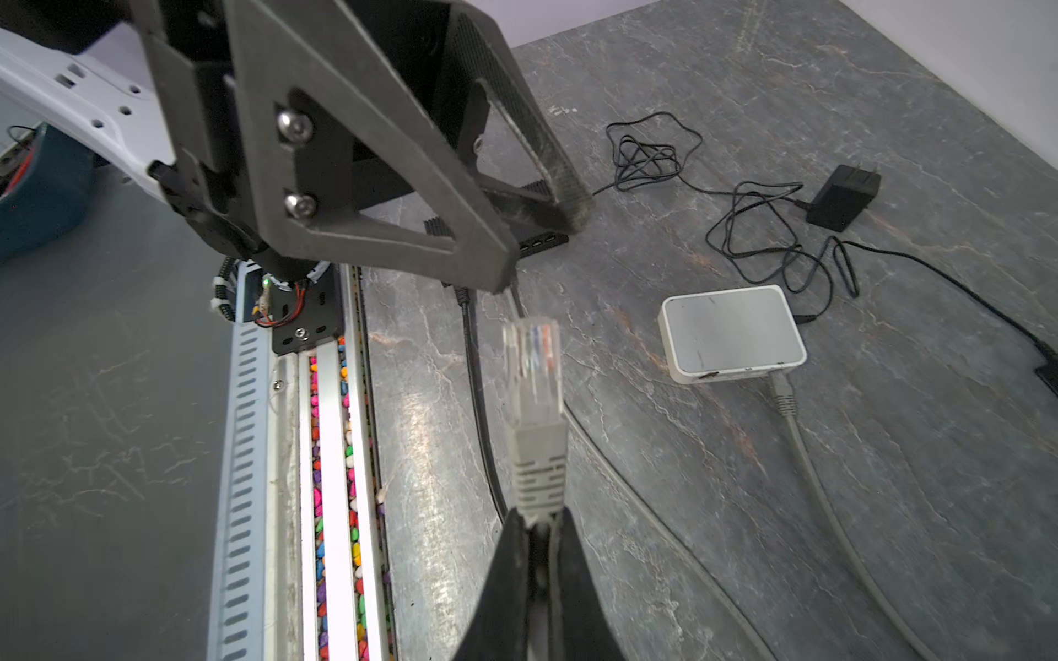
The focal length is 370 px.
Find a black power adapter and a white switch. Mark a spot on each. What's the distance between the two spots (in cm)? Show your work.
Black power adapter: pixel (842, 197), depth ≈ 33.8 cm
White switch: pixel (733, 332), depth ≈ 31.3 cm
Gap in the image plane ≈ 16.0 cm
Depth gap = 33.8 - 31.3 = 2.5 cm
Straight-line distance = √(gap in the image plane² + depth gap²) = √(16.0² + 2.5²) = 16.2 cm
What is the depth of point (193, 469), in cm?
34.0
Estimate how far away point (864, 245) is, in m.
0.357
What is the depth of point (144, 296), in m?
0.428
